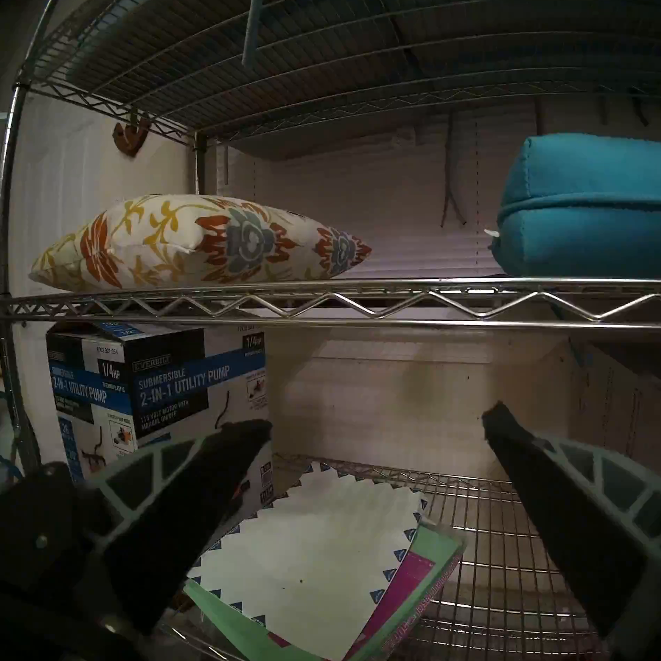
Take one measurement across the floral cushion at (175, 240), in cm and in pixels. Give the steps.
True span ~ 37.7 cm
Endpoints: (50, 246), (345, 232)
Span in pixels = sqrt((345 - 50)**2 + (246 - 232)**2) = 295 px
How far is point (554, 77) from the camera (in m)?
0.50
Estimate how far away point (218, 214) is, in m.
0.29
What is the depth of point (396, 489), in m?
0.54
